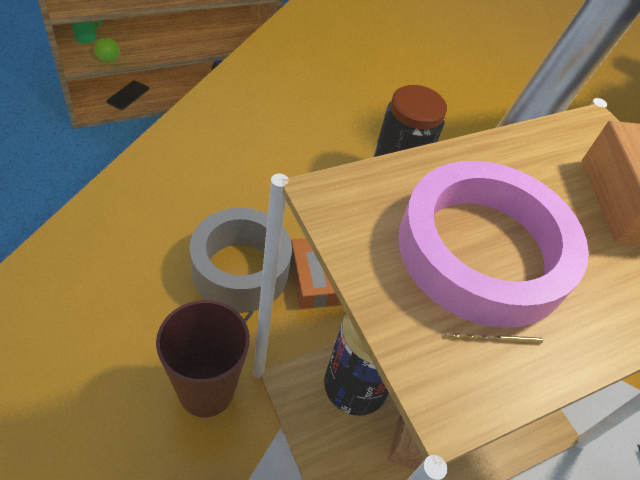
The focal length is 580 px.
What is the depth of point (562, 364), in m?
0.31
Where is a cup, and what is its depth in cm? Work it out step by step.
Position in the image: (203, 354)
Edges: (182, 405), (215, 301)
Apparent span = sqrt((215 - 182)**2 + (405 - 301)**2) = 109 px
Real span ~ 10.3 cm
Depth = focal length * real span / apparent span = 580 * 10.3 / 109 = 54.8 cm
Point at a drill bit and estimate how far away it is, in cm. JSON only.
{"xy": [497, 337], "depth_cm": 31.1}
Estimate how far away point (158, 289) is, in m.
0.64
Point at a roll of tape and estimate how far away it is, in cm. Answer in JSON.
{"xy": [225, 236], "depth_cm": 66.4}
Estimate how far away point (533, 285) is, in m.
0.31
